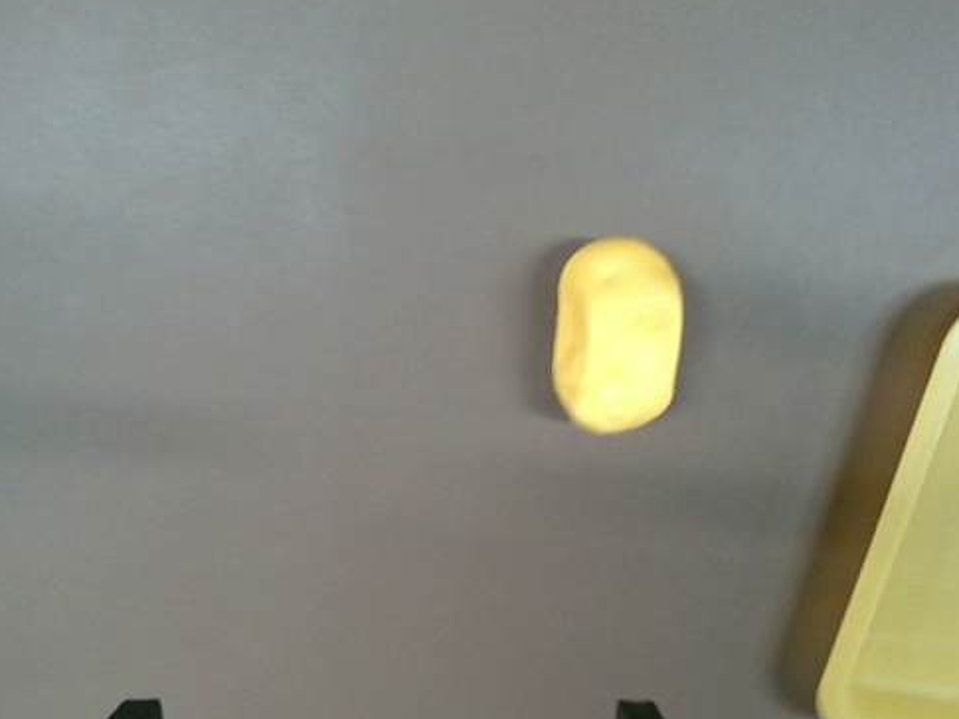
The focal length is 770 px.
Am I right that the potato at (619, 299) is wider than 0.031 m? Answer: yes
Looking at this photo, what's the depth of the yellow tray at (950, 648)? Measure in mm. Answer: 448 mm
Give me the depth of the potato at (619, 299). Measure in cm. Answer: 36.4 cm
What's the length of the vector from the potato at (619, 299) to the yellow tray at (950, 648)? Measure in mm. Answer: 298 mm
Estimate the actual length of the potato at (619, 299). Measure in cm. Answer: 9.5 cm
